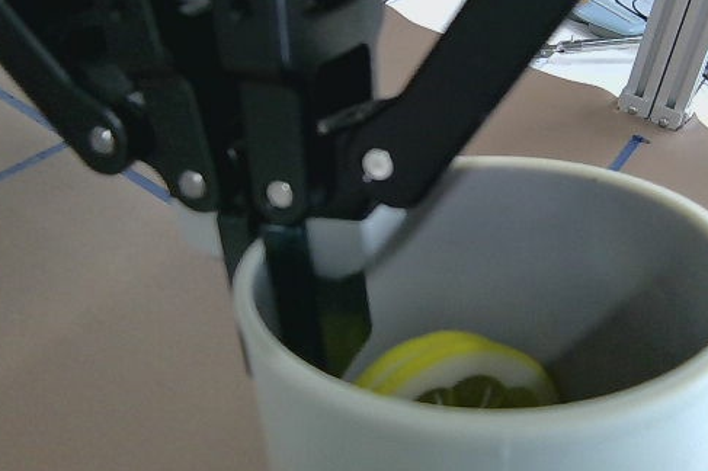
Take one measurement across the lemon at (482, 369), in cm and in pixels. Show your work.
Physical size ≈ 4.4 cm
Opposite edges: (372, 364), (548, 373)
Apparent size = √((548 - 372)² + (373 - 364)²) = 176 px
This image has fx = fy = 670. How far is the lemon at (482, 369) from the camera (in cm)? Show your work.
Distance = focal length · physical size / apparent size = 670 · 4.4 / 176 = 16.8 cm
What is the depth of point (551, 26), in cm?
9.8
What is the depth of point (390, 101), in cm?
11.7
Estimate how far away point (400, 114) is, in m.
0.113
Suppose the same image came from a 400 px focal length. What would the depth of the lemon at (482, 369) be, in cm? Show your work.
Distance = focal length · physical size / apparent size = 400 · 4.4 / 176 = 10.0 cm
